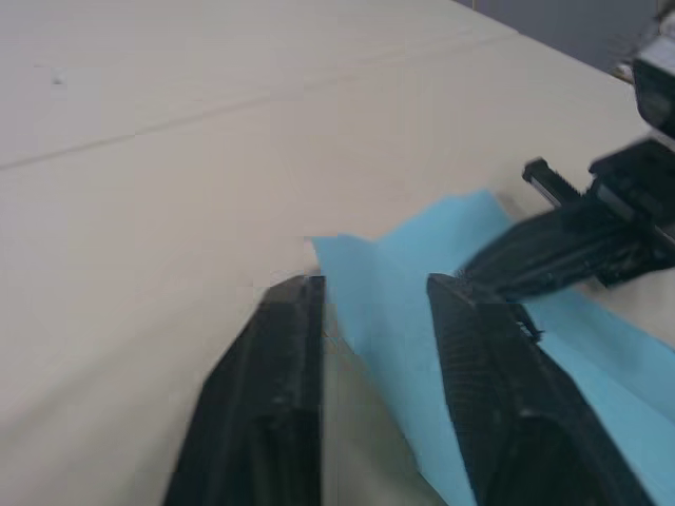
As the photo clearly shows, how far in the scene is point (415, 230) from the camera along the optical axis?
0.204 m

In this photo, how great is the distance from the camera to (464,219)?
0.220m

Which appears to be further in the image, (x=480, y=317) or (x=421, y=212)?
(x=421, y=212)

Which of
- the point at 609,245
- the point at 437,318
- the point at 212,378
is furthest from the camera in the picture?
the point at 609,245

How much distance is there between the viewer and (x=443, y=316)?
8.9cm

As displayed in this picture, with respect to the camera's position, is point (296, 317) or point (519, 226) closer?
point (296, 317)

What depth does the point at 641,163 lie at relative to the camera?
0.167m

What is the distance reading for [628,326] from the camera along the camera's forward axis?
0.618 ft

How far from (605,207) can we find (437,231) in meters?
0.073

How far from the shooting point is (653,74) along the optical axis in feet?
0.490

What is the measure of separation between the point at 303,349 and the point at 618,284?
0.599 feet

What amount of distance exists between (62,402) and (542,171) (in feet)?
0.751

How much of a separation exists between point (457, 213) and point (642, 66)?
3.87 inches

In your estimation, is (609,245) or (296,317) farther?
(609,245)

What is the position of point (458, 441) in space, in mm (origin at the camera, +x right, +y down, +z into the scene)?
(22, 35, 77)

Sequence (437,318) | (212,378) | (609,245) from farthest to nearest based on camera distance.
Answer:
(609,245) → (437,318) → (212,378)

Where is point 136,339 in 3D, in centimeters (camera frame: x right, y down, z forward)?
(-6.6, 2.9, 13.4)

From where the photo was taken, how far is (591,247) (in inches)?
6.58

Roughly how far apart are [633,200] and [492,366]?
0.470ft

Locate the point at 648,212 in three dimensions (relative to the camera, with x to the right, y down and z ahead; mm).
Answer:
(122, -16, 162)

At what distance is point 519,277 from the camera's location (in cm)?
16.4

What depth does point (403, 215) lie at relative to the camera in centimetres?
21.2
